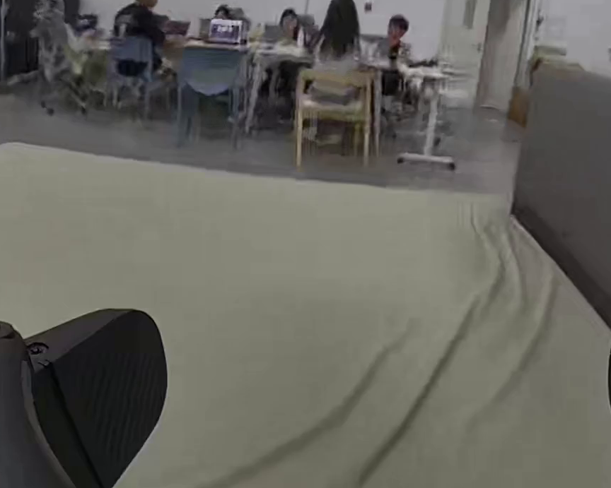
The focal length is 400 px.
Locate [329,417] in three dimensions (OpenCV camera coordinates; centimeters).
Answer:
(2.5, 26.3, 58.4)

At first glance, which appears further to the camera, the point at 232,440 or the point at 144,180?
the point at 144,180

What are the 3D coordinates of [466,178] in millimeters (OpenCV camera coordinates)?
(1271, -490, 2992)

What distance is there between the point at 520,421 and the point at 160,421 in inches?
20.84

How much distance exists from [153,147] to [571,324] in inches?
117.92

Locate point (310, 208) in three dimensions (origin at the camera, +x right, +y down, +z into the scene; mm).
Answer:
(15, -103, 1191)

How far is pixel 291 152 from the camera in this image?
10.489ft

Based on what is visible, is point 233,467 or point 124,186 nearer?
point 233,467

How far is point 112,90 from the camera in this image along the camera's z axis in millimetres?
3771

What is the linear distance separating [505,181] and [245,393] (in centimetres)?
299.9

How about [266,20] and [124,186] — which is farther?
[266,20]

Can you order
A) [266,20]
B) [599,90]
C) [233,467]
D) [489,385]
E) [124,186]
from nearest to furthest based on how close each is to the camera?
[233,467] < [489,385] < [599,90] < [124,186] < [266,20]

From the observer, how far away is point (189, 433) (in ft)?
1.783

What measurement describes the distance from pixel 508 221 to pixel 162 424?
109.1 centimetres

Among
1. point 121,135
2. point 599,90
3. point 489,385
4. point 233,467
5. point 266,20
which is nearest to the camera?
point 233,467

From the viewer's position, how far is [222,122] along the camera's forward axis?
3.802 m

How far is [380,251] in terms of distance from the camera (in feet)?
3.280

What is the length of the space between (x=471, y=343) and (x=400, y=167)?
8.415 ft

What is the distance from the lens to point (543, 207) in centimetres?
104.7

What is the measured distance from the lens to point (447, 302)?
82.5 centimetres

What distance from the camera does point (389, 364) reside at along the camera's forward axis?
2.228 feet

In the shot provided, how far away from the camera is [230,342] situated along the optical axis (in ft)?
2.332

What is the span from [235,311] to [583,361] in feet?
2.195
